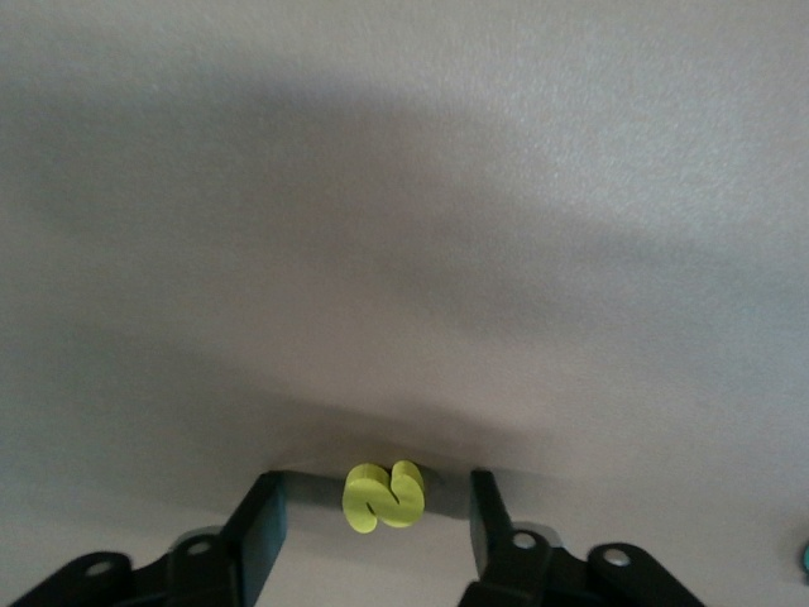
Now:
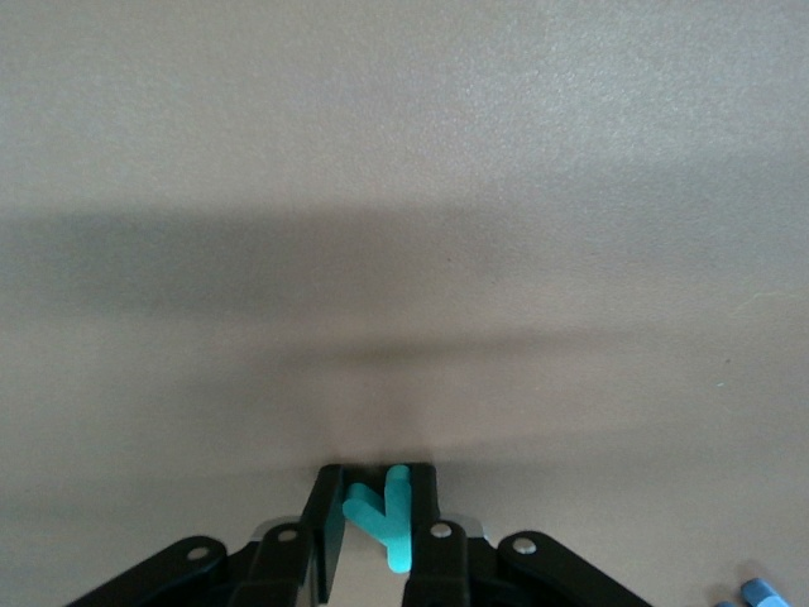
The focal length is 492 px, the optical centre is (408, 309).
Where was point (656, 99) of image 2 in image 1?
[578, 457]
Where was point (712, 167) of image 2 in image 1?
[603, 514]
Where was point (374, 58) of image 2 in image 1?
[363, 362]
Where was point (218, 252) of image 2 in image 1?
[177, 455]
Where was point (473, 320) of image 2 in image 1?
[376, 562]
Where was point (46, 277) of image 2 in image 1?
[12, 428]
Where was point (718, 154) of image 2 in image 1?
[611, 507]
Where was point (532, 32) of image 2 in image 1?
[499, 383]
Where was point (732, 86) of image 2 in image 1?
[638, 466]
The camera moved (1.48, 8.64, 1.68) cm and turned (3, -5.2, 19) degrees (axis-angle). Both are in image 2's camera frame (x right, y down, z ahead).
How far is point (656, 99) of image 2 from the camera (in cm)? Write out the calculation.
In image 1: (578, 457)
Lens distortion: small
Without the rotation = (578, 457) rotated by (-3, 5.2, -19) degrees = (678, 417)
Parallax in y = 417 - 99 = 318 px
Pixels from centre = 417 - 309 = 108 px
Depth = (focal length × move down - pixels from centre × move ahead) / parallax = (492 × 8.64 - 108 × 1.68) / 318 = (4250.88 - 181.44) / 318 = 4069.44 / 318 = 12.8 cm
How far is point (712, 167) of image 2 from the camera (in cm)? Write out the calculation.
In image 1: (603, 514)
Lens distortion: small
Without the rotation = (603, 514) rotated by (-3, 5.2, -19) degrees = (726, 467)
Parallax in y = 467 - 167 = 300 px
Pixels from centre = 467 - 309 = 158 px
Depth = (focal length × move down - pixels from centre × move ahead) / parallax = (492 × 8.64 - 158 × 1.68) / 300 = (4250.88 - 265.44) / 300 = 3985.44 / 300 = 13.3 cm
